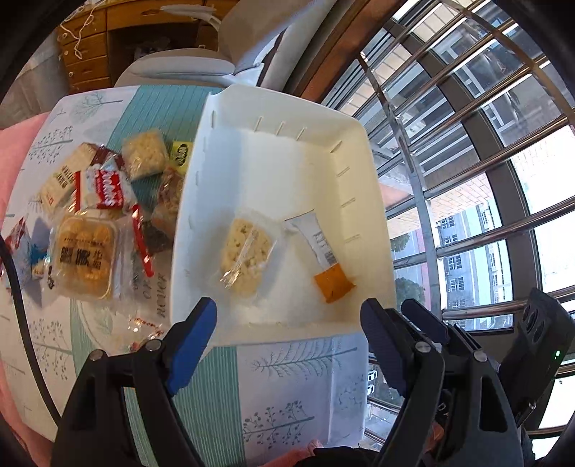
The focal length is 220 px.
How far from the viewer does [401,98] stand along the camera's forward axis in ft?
1.376

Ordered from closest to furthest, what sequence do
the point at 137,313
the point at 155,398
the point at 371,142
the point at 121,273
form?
the point at 155,398 → the point at 121,273 → the point at 137,313 → the point at 371,142

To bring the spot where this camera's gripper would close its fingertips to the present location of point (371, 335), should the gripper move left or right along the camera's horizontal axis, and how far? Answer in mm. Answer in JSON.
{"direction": "right", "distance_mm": 41}

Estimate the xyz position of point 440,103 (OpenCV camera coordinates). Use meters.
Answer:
(0.338, -0.309, 0.323)

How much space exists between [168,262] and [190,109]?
262 millimetres

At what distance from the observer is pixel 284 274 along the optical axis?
293mm

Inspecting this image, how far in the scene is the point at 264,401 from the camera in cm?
23.7

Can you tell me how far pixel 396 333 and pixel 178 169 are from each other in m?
0.293

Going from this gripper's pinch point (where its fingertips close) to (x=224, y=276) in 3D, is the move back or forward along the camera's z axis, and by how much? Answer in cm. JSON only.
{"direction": "forward", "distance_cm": 10.3}

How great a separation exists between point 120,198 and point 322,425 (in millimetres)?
409

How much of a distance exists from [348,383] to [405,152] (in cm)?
47.1

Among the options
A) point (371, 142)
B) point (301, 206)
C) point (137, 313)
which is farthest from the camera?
point (371, 142)

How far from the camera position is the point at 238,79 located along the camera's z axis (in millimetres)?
440

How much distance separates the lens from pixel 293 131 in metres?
0.340

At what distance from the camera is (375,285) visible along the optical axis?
0.901 feet

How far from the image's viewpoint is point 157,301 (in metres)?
0.225

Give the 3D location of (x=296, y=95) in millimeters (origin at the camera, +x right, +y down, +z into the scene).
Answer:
(44, -637, 796)

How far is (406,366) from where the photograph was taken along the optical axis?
0.063 metres

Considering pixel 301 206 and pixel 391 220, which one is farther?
pixel 391 220

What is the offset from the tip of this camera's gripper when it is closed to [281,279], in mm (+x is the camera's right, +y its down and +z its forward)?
(-6, 12, 159)

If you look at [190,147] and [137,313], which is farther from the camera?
[190,147]

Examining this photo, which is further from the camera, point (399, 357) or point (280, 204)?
point (280, 204)

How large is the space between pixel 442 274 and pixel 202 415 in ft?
1.467

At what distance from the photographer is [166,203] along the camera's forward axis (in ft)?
0.703

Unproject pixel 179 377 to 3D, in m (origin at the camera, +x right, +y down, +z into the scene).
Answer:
(-0.040, 0.050, 0.066)

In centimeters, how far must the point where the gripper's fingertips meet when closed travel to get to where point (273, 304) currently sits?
15.2

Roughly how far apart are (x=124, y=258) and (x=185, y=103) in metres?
0.290
